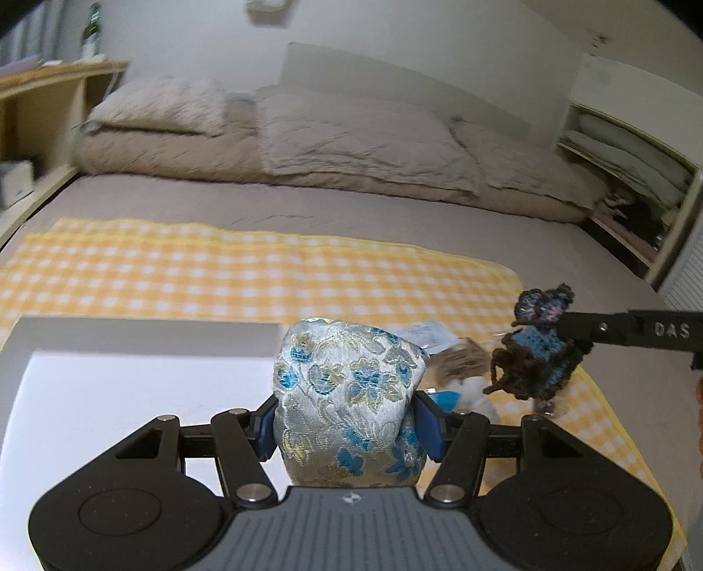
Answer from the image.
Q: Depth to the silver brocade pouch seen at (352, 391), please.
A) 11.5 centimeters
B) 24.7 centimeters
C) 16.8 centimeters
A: A
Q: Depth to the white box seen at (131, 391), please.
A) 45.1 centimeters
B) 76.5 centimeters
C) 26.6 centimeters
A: C
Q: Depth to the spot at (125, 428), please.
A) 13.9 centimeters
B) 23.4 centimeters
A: B
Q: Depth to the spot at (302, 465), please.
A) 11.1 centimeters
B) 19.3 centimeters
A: A
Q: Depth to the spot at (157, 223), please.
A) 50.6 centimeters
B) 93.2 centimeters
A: A
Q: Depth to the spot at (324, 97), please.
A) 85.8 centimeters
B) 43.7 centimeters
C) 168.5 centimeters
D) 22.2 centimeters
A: A
